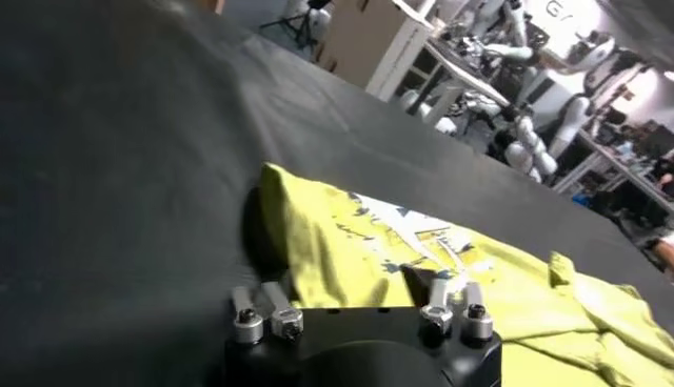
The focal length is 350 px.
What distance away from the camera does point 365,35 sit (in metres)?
1.245
